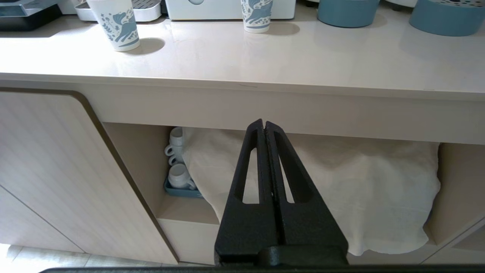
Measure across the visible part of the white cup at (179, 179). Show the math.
True size ≈ 7.8 cm
Edge pixels: (173, 166), (184, 188)
Size in the image = √((184 - 173)² + (188 - 166)²) = 25 px
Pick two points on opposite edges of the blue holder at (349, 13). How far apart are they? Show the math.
True size ≈ 11.2 cm
Edge pixels: (318, 13), (375, 13)
Size in the image = 375 - 318 = 57 px
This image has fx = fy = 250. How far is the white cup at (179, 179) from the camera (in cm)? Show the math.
Distance from the camera = focal length × true size / size in the image = 250 × 7.8 / 25 = 78.0 cm
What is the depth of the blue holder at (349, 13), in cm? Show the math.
Distance from the camera = focal length × true size / size in the image = 250 × 11.2 / 57 = 49.1 cm
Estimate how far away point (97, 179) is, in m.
0.60
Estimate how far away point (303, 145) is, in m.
0.65
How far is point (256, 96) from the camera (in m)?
0.38
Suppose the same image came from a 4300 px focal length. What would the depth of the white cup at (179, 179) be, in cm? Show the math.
Distance from the camera = focal length × true size / size in the image = 4300 × 7.8 / 25 = 1341.6 cm
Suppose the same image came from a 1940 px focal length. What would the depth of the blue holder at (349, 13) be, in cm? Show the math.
Distance from the camera = focal length × true size / size in the image = 1940 × 11.2 / 57 = 381.2 cm
